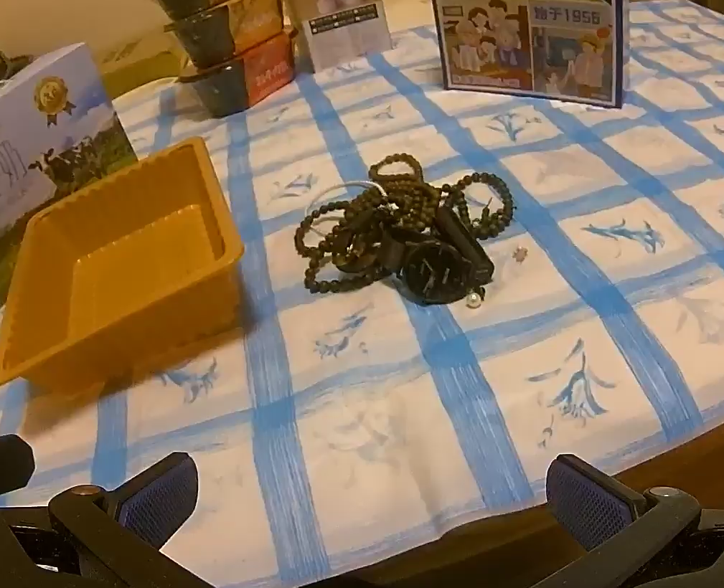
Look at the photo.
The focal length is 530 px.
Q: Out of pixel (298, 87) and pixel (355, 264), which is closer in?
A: That's pixel (355, 264).
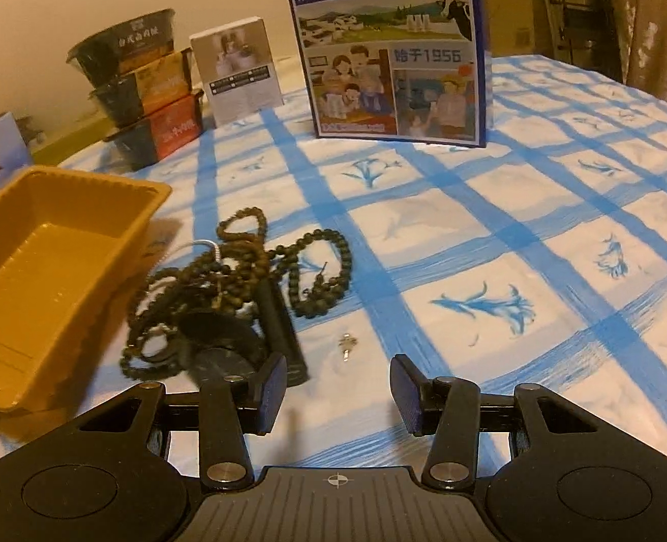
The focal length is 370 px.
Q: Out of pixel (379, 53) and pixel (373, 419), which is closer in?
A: That's pixel (373, 419).
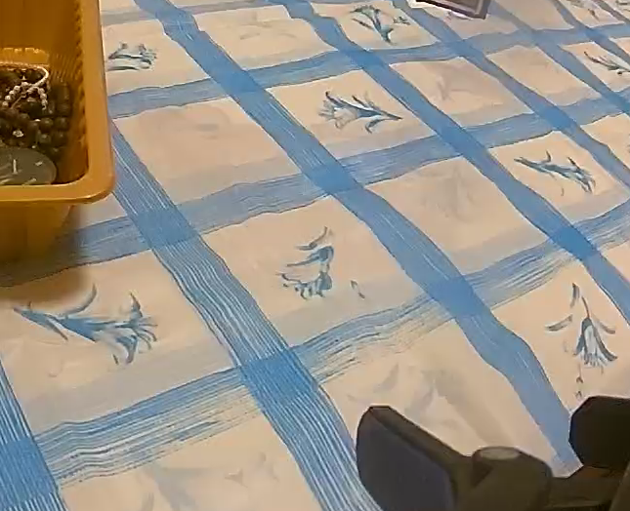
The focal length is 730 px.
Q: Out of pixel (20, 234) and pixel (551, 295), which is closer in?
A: That's pixel (20, 234).
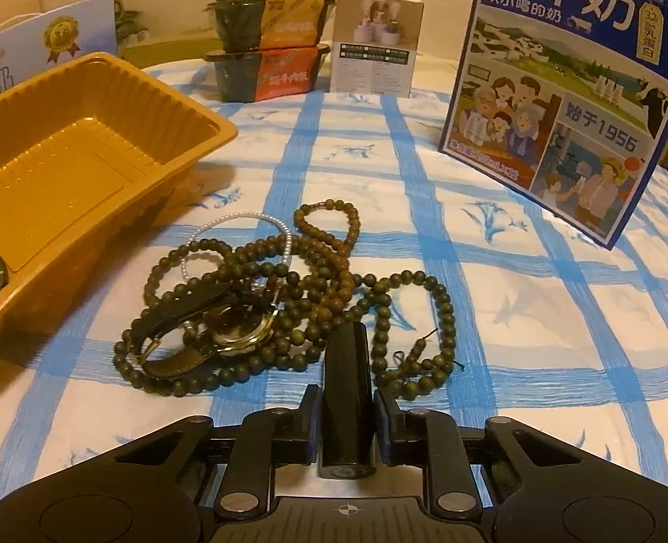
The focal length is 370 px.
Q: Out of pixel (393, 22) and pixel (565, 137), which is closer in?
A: That's pixel (565, 137).
